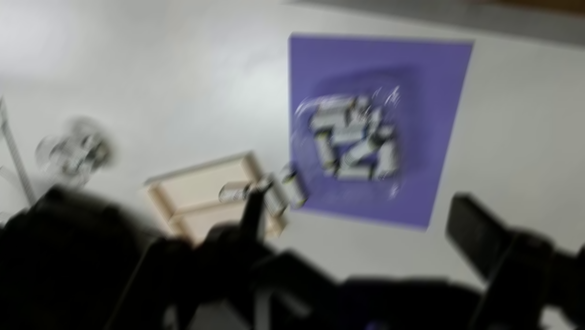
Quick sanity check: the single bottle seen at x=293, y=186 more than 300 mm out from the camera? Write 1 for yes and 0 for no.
1
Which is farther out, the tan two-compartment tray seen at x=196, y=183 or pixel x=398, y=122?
tan two-compartment tray seen at x=196, y=183
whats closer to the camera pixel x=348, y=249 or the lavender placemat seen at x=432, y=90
lavender placemat seen at x=432, y=90
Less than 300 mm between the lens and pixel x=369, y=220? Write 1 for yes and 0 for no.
0
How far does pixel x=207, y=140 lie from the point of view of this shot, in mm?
667
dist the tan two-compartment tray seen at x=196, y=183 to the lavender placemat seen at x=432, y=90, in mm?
491
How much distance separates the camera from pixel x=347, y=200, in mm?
644
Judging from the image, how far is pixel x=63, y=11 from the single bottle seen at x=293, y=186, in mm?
514
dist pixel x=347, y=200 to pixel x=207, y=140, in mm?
293
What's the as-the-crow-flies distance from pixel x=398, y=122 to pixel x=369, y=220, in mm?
207
